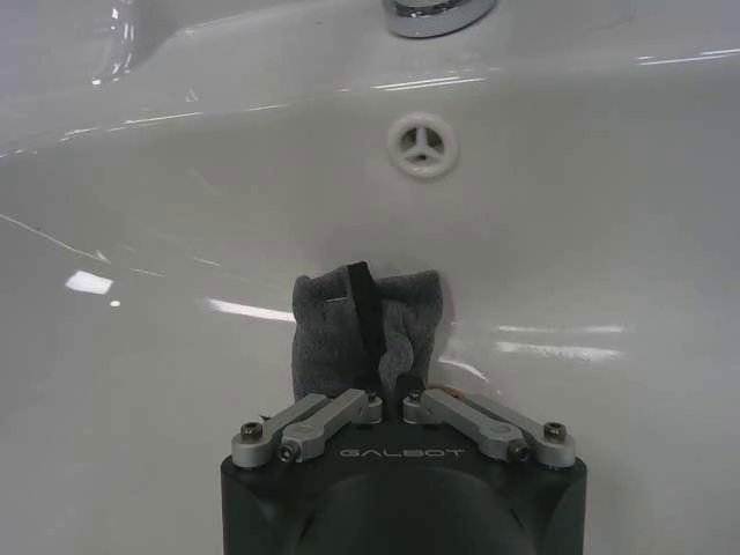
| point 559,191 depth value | 6.6 inches |
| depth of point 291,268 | 9.3 inches |
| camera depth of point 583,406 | 6.9 inches |
